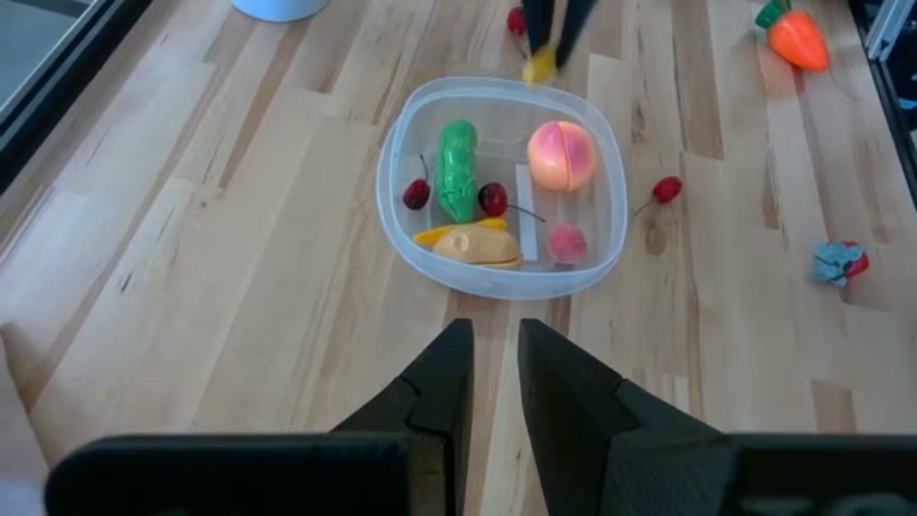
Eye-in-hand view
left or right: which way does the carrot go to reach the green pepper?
Left.
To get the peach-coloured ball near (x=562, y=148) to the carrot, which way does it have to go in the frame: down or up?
Up.
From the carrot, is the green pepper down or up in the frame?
Down.
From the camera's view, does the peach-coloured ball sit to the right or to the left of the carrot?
Left.
